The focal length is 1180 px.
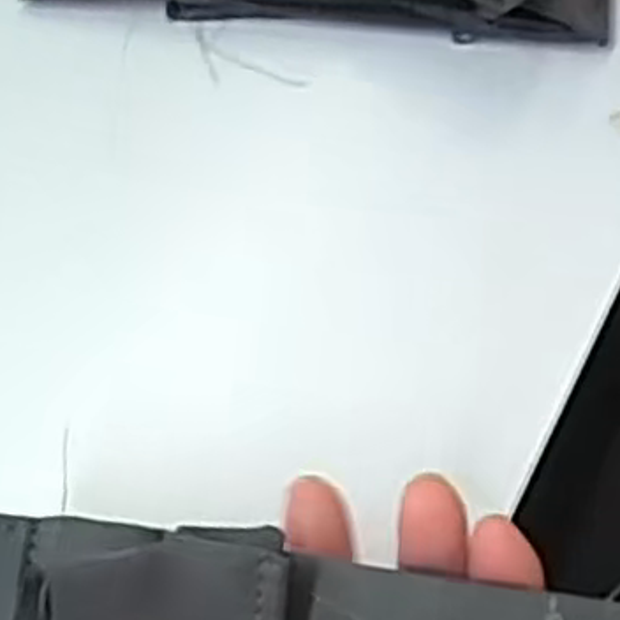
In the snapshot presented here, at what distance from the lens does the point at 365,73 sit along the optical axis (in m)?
0.404

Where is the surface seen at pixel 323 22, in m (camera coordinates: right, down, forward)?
(0.004, -0.099, 0.411)

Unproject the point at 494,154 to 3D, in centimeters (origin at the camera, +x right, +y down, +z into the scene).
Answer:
(6.1, -5.2, 40.3)

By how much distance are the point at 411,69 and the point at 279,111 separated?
0.155 ft

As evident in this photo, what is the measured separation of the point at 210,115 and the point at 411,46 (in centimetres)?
7.3

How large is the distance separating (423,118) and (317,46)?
45mm

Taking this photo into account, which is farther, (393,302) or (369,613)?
(393,302)

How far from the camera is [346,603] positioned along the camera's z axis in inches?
9.17

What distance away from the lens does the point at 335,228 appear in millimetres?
409

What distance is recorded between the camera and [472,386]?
0.408 meters

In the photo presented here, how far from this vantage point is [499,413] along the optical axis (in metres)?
0.405

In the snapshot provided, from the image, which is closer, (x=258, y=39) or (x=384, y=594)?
(x=384, y=594)

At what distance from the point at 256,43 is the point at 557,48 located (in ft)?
0.334

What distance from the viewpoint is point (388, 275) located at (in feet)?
1.347

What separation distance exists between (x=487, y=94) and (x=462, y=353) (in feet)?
0.288

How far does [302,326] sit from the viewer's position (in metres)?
0.412

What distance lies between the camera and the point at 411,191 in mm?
407

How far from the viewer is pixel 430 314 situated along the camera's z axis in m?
0.410

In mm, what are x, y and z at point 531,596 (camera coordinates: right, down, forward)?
(43, 55, 230)

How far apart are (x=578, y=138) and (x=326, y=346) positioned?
0.109 metres

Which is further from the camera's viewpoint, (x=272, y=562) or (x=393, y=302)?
(x=393, y=302)
